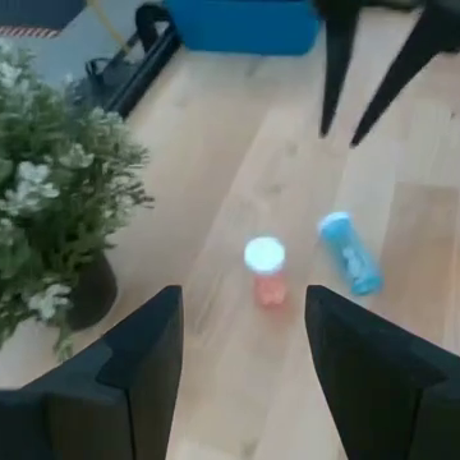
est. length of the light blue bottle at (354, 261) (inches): 2.5
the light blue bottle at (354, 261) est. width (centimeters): 2.3
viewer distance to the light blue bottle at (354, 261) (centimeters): 30.0
